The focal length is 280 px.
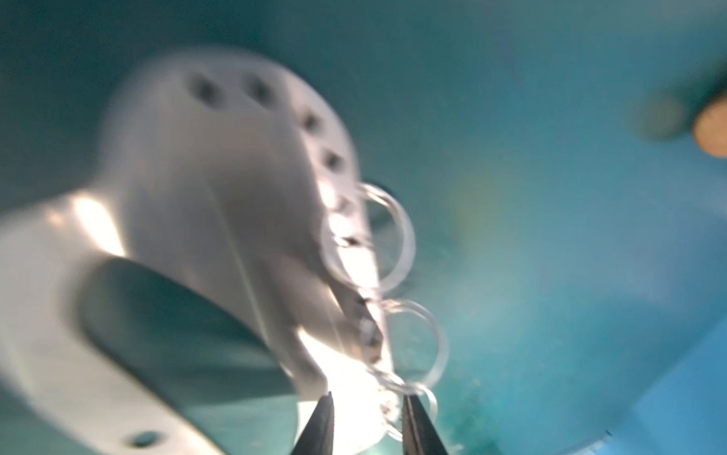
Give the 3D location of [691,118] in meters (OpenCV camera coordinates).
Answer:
(0.127, -0.039, 0.109)

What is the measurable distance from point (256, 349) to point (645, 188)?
165mm

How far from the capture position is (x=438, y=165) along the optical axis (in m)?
0.073

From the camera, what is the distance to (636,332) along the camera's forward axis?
0.226 meters

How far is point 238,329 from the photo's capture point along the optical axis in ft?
0.230

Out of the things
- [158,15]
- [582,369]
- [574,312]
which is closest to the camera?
[158,15]

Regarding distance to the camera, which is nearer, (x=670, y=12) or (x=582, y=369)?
(x=670, y=12)

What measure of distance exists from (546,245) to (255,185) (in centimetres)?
11.1

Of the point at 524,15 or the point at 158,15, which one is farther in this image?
the point at 524,15

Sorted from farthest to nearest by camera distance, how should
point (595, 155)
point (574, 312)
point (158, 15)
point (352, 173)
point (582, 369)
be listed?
point (582, 369) > point (574, 312) > point (595, 155) > point (352, 173) > point (158, 15)

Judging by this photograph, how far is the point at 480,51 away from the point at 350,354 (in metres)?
0.086

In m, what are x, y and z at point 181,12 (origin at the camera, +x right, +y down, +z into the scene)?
(-0.027, -0.029, 0.043)

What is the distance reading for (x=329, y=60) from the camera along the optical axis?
53 millimetres

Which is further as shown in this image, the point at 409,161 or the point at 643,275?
the point at 643,275

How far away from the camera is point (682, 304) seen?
244 mm

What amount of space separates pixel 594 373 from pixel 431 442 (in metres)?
0.265

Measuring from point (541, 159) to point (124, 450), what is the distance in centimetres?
14.5

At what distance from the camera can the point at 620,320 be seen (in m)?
0.194

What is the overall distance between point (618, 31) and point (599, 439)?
2.271 feet

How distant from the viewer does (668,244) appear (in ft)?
0.530

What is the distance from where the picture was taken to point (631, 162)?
0.350 ft

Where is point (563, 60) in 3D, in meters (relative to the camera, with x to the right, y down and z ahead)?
(0.051, -0.040, 0.074)

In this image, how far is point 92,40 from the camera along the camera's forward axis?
4.1cm
